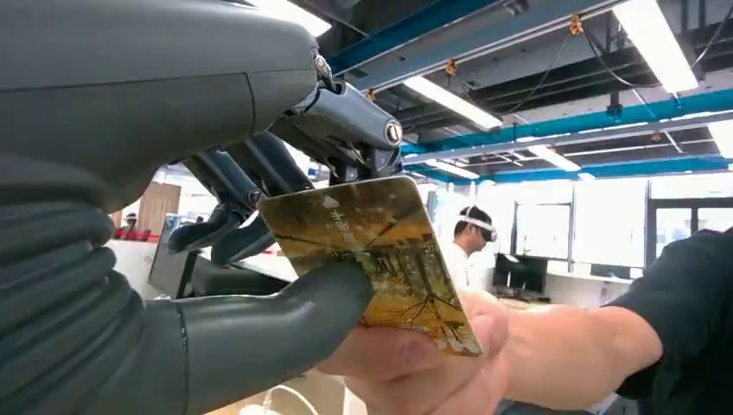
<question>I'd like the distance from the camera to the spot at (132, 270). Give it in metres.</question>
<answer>1.38</answer>
